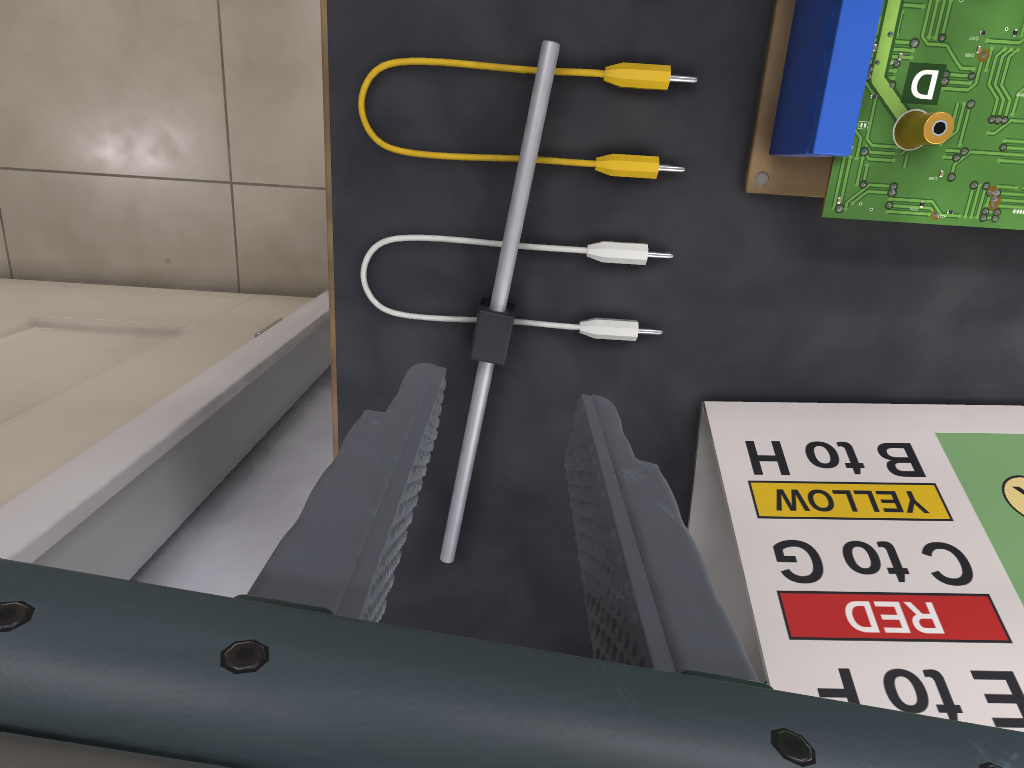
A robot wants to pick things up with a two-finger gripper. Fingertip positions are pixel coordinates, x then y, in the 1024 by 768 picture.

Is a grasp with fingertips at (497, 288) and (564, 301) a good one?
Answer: No

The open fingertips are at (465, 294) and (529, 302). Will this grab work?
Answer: Yes

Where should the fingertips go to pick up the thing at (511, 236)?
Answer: [[455, 320], [531, 332]]

